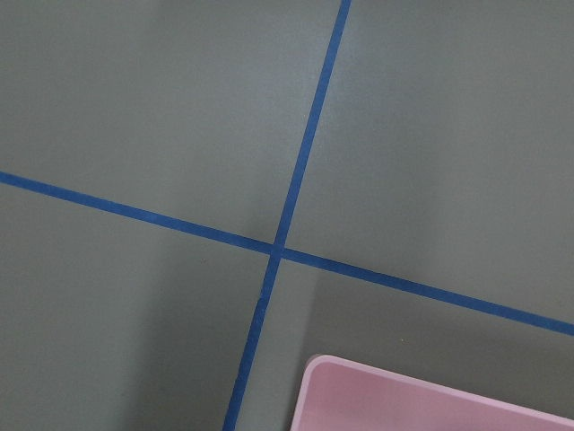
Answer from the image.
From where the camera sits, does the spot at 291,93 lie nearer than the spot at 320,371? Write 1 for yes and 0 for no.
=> 0
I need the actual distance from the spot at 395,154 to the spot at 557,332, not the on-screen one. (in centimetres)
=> 21.4
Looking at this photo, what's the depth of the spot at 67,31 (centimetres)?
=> 41.4
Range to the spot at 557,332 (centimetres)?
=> 36.6
